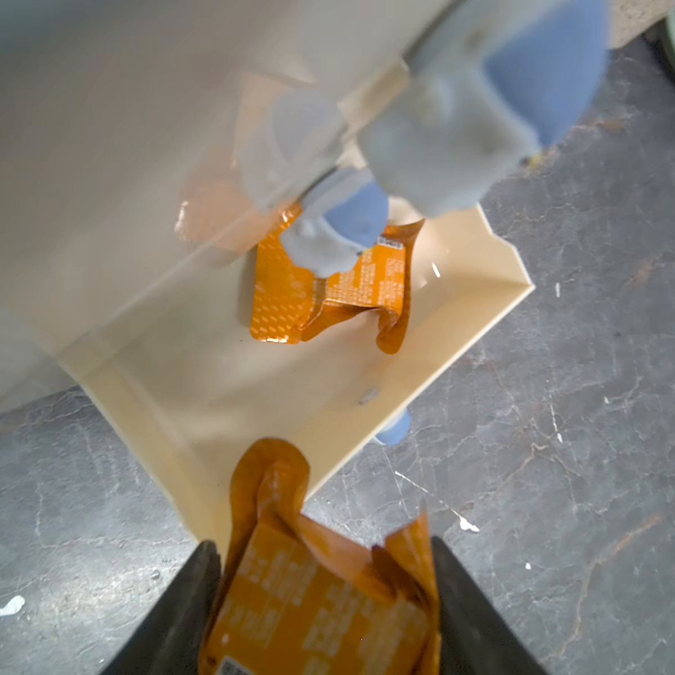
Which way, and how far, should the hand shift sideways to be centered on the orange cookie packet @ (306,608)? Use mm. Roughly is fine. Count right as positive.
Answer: -2
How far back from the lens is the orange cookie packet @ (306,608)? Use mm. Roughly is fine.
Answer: 73
